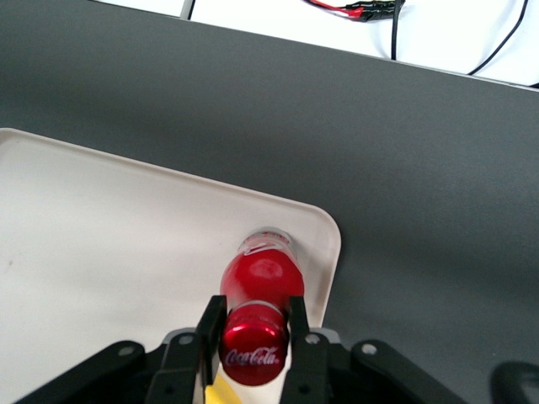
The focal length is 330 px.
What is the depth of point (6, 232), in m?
0.32
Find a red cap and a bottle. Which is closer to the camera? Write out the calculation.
Red cap: pixel (253, 349), depth ≈ 12.6 cm
Bottle: pixel (263, 277), depth ≈ 17.0 cm
Compare the depths: 12.6 < 17.0
Answer: red cap
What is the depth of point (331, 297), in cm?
30.6
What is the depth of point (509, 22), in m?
0.38
